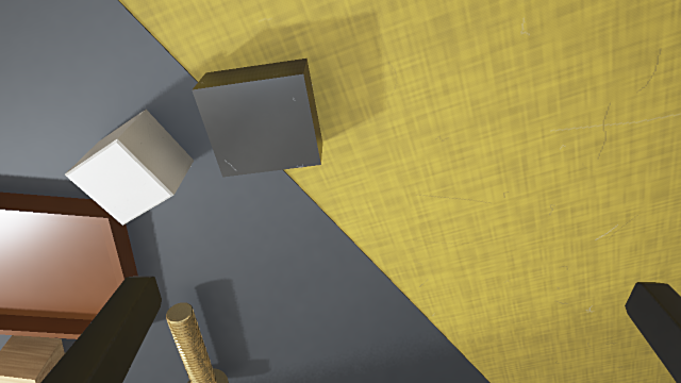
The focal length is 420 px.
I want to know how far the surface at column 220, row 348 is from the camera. roughly 294 mm
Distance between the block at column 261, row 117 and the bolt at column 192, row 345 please roughly 162 mm
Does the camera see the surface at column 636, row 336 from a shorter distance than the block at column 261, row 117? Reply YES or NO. NO
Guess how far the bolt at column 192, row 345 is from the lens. roughly 259 mm
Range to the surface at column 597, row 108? roughly 195 mm
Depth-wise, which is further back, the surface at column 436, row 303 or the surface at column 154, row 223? the surface at column 436, row 303
